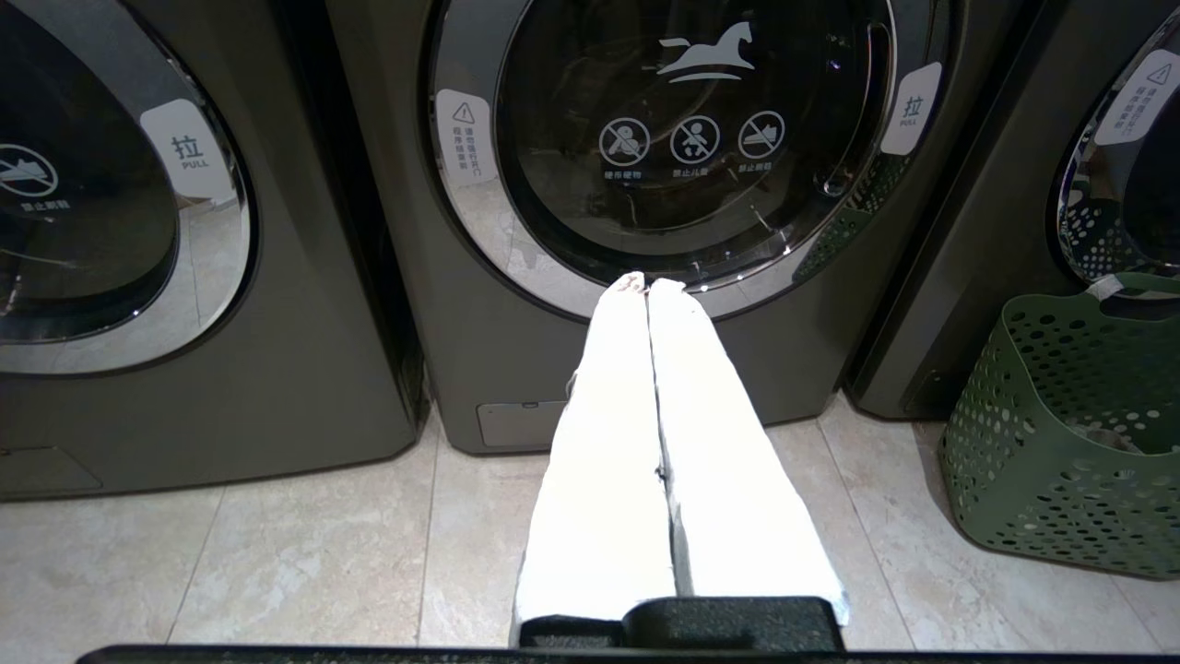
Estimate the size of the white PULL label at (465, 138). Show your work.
Real size ≈ 9.0 cm
Endpoints: (459, 92), (471, 183)
Size in pixels = √((471 − 459)² + (183 − 92)²) = 92 px
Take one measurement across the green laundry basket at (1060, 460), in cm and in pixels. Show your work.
Real size ≈ 37.8 cm
Endpoints: (1060, 297), (1060, 560)
Size in pixels = 560 − 297 = 263 px
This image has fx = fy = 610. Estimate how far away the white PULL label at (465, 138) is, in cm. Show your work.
Depth = focal length × real size / size in pixels = 610 × 9.0 / 92 = 59.7 cm
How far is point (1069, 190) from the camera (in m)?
0.716
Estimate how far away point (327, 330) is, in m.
0.774
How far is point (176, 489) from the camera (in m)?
0.959
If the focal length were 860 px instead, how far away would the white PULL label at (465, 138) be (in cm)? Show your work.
Depth = focal length × real size / size in pixels = 860 × 9.0 / 92 = 84.1 cm
